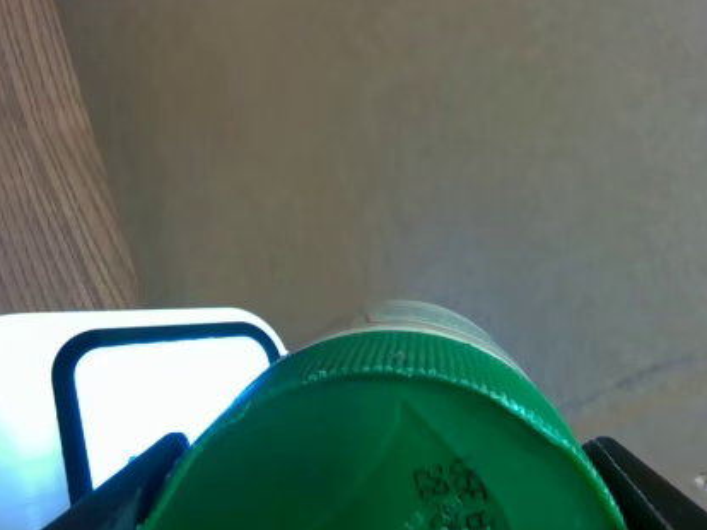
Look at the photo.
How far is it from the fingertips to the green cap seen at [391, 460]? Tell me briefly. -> Measured from the fingertips, the green cap seen at [391, 460] is 0.029 meters away.
